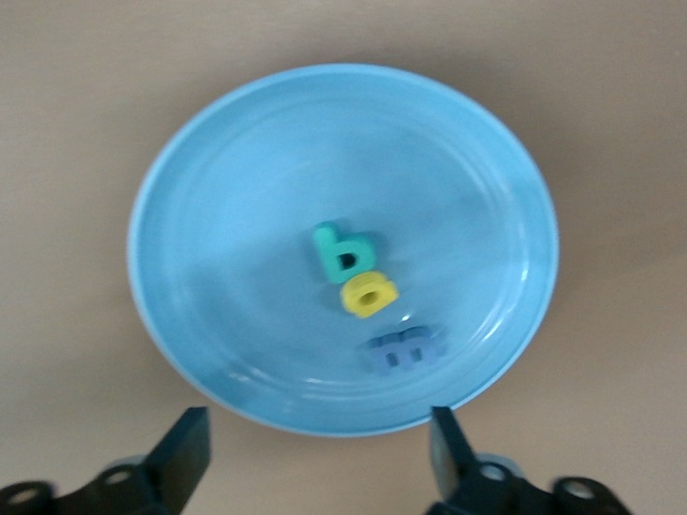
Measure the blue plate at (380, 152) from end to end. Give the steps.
Real size ≈ 19.1 cm
Edges: (129, 249), (557, 249)
Size in the image = 557 - 129 = 428 px
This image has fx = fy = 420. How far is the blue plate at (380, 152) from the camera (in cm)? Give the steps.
Depth = focal length * real size / size in the image = 420 * 19.1 / 428 = 18.7 cm
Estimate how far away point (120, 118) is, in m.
0.178
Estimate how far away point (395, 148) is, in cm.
18.0
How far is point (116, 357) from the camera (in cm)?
23.7
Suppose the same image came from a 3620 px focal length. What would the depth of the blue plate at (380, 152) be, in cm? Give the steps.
Depth = focal length * real size / size in the image = 3620 * 19.1 / 428 = 161.5 cm
